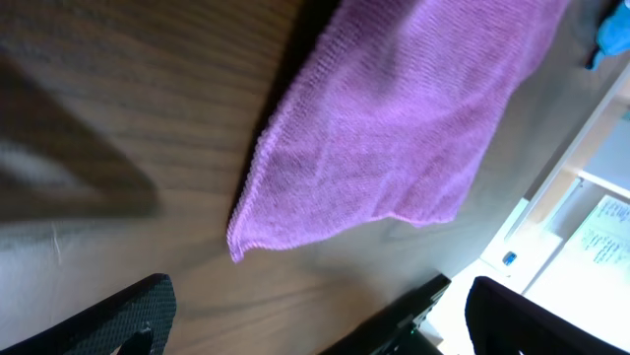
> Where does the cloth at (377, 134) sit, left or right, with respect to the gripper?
Right
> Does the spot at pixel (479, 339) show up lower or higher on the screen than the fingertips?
Lower
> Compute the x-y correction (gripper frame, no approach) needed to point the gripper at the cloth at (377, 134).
Right 1.2 inches; up 0.8 inches
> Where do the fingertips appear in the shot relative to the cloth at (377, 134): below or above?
Below
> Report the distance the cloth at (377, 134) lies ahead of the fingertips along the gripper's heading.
Around 3.3 inches
